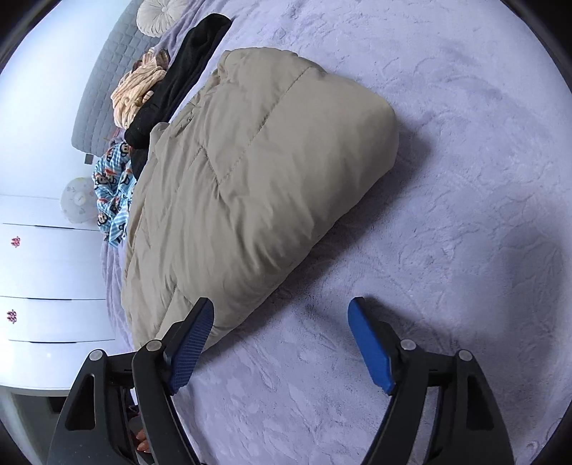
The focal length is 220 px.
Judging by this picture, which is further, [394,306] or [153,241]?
[153,241]

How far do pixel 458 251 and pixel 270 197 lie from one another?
101 mm

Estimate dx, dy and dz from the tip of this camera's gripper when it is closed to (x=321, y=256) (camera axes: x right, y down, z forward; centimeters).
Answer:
(2.6, -2.7, 1.5)

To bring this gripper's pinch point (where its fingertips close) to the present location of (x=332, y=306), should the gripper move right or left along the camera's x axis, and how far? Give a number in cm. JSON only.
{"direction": "right", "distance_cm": 3.3}

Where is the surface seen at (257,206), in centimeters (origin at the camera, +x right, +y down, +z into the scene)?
(-1.1, -1.8, 10.8)

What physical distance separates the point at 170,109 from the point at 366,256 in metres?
0.543

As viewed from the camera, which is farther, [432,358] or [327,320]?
[327,320]

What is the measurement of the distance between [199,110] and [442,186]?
0.205 m

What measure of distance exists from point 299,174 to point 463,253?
93mm

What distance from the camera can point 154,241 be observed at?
0.189 metres

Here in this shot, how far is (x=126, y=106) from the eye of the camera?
628mm

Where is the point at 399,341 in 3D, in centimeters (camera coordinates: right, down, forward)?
(4.8, 3.9, 7.2)

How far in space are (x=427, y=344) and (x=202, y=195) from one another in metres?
0.165

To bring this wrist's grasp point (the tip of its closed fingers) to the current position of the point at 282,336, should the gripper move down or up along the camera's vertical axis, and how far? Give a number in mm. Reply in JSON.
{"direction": "down", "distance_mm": 37}

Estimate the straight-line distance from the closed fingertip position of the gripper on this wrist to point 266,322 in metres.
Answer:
0.059

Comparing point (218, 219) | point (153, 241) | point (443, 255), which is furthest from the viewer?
point (153, 241)

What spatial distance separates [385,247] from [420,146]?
0.208 feet

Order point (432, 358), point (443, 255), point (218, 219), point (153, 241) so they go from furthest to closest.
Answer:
point (153, 241), point (218, 219), point (443, 255), point (432, 358)

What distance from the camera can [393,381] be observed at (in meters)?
0.057

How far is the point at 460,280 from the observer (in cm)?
8.3

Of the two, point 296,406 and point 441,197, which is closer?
point 441,197

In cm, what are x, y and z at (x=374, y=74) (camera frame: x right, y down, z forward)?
(6.9, -12.3, 11.4)

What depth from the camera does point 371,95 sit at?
0.074 meters

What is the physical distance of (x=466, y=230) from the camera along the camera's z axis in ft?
0.268

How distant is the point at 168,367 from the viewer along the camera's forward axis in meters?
0.064

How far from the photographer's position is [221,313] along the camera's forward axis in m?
0.142

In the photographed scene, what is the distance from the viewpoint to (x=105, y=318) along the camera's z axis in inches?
52.97
